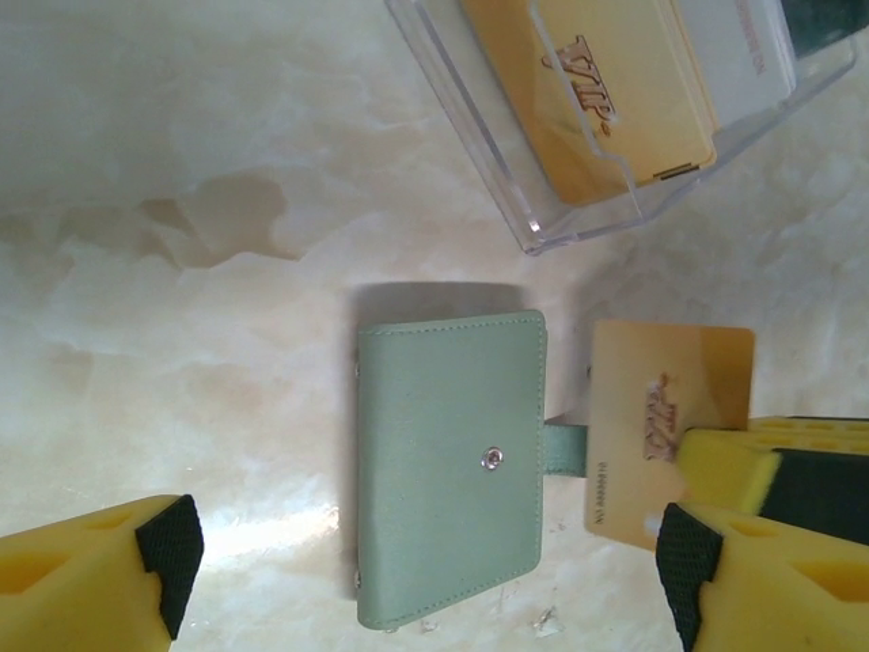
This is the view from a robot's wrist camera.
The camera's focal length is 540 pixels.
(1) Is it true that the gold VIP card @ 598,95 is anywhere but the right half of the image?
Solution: no
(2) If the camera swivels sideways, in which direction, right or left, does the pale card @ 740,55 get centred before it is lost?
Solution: right
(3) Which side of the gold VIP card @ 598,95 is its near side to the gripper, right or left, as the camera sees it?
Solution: left
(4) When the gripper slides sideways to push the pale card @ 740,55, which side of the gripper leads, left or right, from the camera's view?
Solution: right
